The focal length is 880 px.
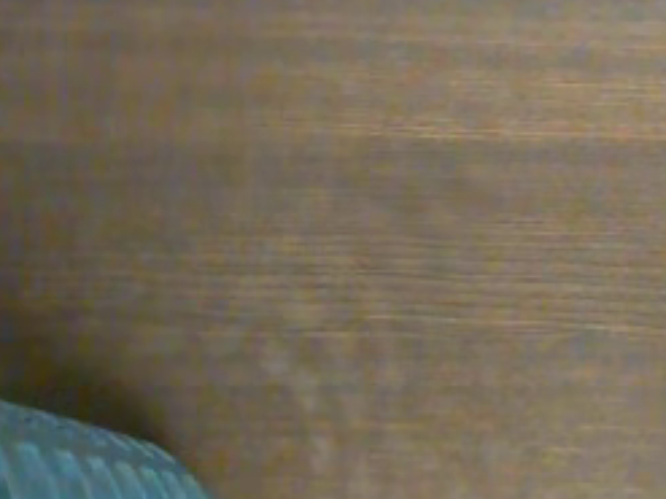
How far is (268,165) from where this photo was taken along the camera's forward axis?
0.495 meters

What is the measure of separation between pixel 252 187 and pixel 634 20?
0.227m

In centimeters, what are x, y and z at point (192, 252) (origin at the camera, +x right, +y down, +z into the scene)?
(-7.0, 0.2, 49.5)

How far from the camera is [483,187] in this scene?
459mm

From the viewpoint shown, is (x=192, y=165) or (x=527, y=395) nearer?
(x=527, y=395)

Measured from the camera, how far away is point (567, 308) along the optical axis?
0.431 metres

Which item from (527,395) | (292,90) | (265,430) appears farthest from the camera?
(292,90)

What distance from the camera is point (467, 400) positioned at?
0.435 meters

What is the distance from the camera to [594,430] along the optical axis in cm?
41.3

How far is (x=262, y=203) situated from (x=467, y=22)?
0.149 meters

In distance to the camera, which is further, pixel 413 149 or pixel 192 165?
pixel 192 165

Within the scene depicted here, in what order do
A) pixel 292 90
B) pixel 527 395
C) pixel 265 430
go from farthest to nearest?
pixel 292 90 → pixel 265 430 → pixel 527 395

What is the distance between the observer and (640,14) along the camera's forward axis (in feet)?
1.502

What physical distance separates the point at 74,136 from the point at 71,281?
8.3cm

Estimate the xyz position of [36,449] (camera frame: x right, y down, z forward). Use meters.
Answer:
(-0.092, 0.064, 0.307)

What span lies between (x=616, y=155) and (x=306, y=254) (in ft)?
0.563

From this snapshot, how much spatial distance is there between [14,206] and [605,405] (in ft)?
1.105

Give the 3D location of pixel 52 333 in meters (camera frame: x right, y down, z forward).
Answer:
(-0.142, 0.044, 0.505)

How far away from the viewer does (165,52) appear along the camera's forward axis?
1.733 ft

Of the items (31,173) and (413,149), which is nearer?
(413,149)

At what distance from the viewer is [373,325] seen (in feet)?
1.502

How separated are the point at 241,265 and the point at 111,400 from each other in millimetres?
94

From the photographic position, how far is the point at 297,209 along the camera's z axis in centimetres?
48.5
